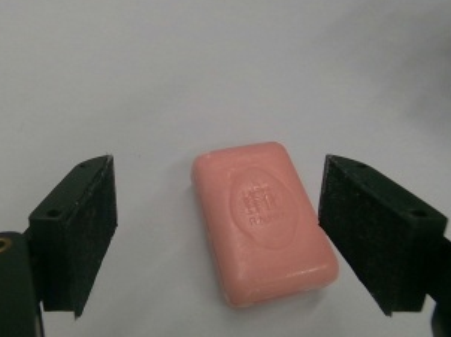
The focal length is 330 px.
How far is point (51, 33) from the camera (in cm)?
26.3
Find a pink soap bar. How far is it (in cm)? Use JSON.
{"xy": [275, 258], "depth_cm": 14.2}
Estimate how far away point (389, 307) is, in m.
0.07
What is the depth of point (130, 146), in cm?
20.6
